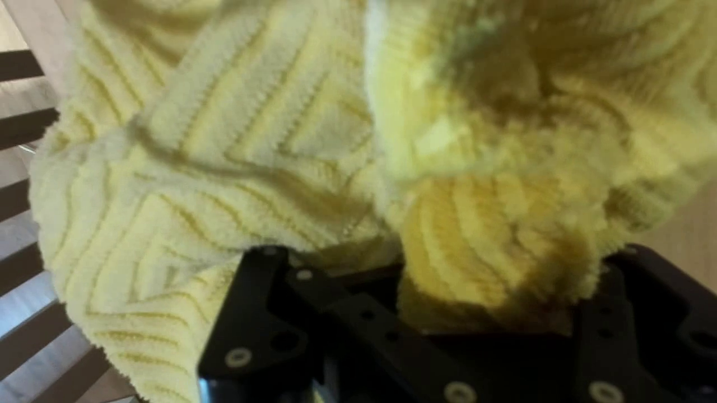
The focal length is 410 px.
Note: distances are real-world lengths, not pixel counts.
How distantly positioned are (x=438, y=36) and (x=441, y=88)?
11 millimetres

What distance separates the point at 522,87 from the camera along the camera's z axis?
3.73 inches

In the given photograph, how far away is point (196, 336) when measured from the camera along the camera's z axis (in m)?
0.13

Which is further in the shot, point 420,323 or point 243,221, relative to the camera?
point 243,221

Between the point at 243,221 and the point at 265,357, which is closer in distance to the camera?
the point at 265,357

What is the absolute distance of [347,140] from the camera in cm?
11.4

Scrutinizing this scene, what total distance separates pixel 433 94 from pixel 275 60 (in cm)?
4.1

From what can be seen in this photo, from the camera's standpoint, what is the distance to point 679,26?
0.09 metres

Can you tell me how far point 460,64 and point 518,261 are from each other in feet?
0.16

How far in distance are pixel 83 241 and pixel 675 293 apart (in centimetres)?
16.6

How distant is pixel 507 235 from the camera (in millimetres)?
96

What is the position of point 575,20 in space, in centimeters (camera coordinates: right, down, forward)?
(4.8, -4.1, 9.3)

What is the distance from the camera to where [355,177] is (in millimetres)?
118

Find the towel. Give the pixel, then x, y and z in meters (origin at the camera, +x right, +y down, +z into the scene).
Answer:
[223,139], at (-0.038, -0.018, 0.114)

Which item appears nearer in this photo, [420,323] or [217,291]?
[420,323]

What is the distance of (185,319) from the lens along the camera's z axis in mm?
129

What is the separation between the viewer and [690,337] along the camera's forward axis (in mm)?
91

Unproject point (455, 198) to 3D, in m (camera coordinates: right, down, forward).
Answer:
(0.023, -0.001, 0.100)
